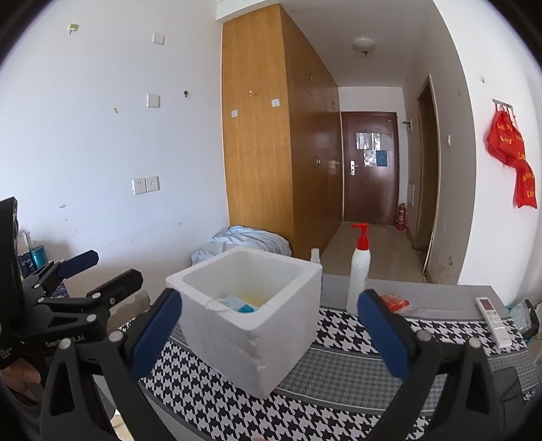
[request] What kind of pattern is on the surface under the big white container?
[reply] It has a black-and-white speckled pattern with a plain dark grey area.
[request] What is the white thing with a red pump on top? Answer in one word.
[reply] Bottle
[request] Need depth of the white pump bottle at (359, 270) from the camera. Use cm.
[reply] It's 39 centimetres away.
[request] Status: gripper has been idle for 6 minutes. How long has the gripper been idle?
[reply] The gripper has been idle for 6 minutes.
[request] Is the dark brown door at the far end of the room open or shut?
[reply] It's shut
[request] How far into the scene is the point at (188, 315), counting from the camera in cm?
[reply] Depth: 27 centimetres.
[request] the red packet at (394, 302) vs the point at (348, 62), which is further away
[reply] The point at (348, 62) is deeper.
